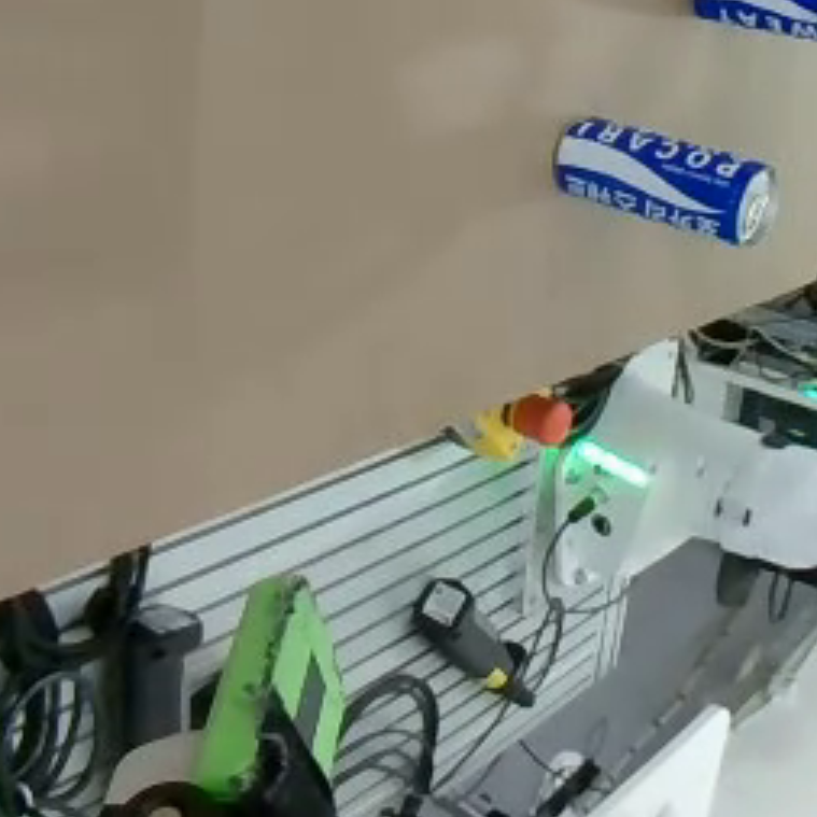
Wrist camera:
Prompt: Teleop here, how wide is the can at pixel <689, 185> so I can set the jaws? (Unit: inches)
Response: Approximately 2.0 inches.

Prompt: What is the maximum extent of the can at pixel <689, 185>? (Unit: inches)
Response: Approximately 5.5 inches.

Prompt: Depth estimate for the can at pixel <689, 185>, please. (Unit: inches)
Response: Approximately 26.6 inches.

